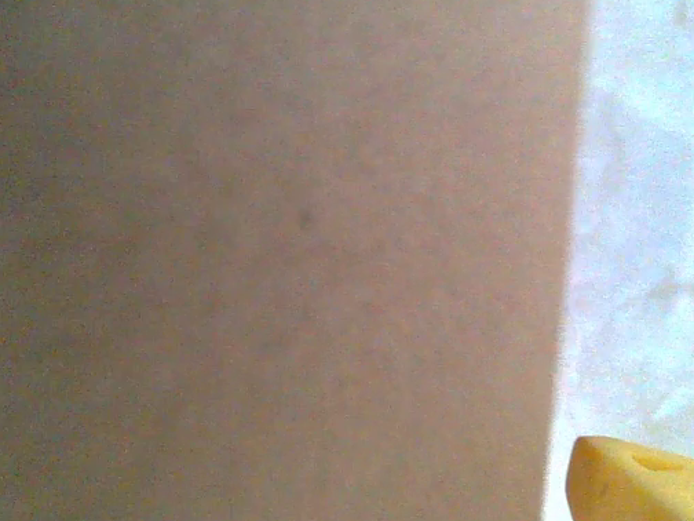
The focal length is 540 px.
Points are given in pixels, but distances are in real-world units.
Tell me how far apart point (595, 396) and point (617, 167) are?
3.59 inches

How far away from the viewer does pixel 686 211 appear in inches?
8.08

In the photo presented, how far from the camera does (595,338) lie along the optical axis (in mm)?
215

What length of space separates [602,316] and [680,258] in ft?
0.12

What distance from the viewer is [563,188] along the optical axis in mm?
200

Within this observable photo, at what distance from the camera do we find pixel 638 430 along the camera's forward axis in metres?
0.22

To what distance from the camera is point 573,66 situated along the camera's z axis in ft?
0.64

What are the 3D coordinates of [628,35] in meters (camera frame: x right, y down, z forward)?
(0.100, -0.080, 0.192)

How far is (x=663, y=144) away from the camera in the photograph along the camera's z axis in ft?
0.66

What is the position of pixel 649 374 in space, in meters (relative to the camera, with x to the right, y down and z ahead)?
(0.122, 0.046, 0.218)

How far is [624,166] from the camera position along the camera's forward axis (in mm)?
201

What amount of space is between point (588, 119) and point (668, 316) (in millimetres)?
85

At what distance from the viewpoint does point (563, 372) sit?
0.22 m

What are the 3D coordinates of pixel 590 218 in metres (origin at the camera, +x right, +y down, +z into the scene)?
(0.091, -0.016, 0.204)

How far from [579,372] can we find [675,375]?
4.0 centimetres

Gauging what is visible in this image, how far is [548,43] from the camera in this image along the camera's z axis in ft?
0.63

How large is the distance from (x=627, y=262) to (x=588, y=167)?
0.134ft

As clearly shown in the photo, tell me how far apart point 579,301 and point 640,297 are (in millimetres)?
24

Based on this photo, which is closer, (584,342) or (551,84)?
(551,84)
